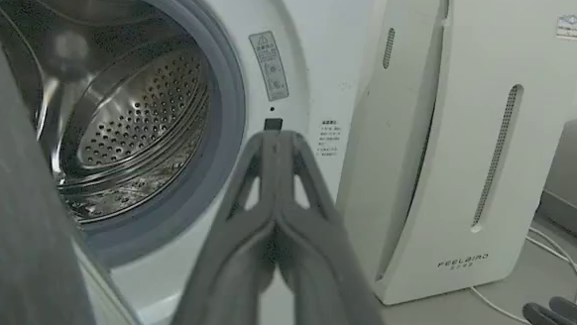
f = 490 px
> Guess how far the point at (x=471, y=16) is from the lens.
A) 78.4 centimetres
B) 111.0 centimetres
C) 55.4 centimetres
A
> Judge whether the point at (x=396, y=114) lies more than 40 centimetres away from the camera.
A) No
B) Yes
B
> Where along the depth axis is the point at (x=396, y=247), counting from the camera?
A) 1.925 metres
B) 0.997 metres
B
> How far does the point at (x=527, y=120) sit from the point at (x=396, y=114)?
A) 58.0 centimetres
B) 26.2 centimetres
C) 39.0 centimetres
B
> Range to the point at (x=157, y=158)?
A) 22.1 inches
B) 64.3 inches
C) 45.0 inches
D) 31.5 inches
A
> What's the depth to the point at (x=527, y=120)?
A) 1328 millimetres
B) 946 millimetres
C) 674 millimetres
B
